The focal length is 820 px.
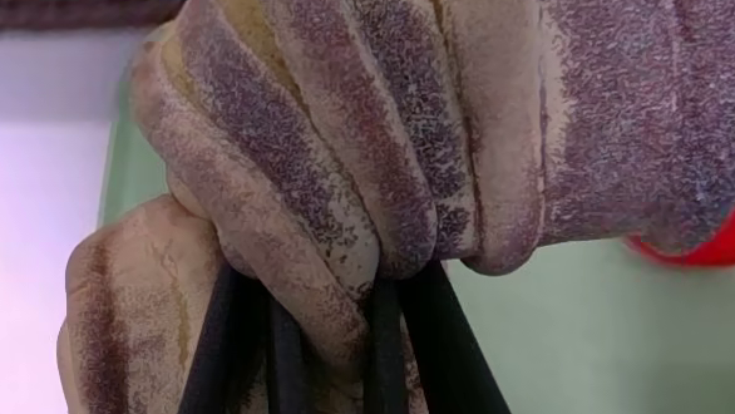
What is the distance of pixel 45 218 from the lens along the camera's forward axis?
0.38 metres

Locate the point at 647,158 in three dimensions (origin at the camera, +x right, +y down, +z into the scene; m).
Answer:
(0.031, -0.005, 0.097)

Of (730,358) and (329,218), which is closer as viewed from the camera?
(329,218)

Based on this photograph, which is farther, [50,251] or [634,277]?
[50,251]

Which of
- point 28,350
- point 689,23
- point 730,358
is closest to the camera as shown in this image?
point 689,23

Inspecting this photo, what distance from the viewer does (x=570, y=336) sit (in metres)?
0.32

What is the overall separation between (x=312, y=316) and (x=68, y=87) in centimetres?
33.4

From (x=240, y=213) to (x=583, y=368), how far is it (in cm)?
24.5

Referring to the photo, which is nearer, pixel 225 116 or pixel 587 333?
pixel 225 116

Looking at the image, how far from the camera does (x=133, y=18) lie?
271 mm

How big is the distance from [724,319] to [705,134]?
23.5 centimetres

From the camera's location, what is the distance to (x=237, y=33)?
95 mm

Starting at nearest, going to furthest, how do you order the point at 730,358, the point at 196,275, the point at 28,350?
the point at 196,275 → the point at 730,358 → the point at 28,350

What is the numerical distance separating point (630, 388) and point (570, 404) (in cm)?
2.2

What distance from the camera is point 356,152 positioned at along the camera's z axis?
93mm

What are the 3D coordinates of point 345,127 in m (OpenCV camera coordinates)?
(-0.003, -0.009, 0.092)

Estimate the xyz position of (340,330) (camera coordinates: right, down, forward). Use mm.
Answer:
(-4, 15, 99)

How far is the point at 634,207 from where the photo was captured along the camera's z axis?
0.334ft

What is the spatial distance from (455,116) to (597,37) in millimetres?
16

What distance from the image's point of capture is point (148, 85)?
0.10 meters

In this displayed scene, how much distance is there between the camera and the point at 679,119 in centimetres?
9.5

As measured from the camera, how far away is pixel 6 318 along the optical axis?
377 millimetres

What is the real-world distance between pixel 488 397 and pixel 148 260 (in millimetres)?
56
